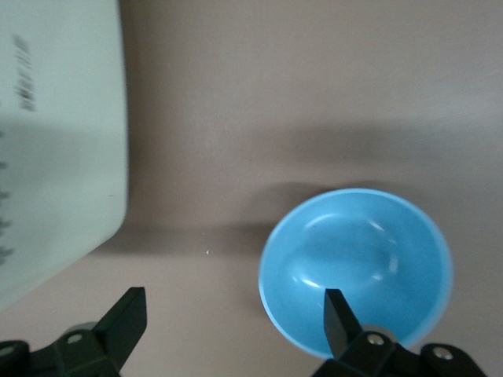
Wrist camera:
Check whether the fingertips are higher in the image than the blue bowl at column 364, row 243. no
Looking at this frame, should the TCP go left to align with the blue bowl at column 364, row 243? no
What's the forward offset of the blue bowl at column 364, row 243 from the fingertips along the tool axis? 9.5 cm
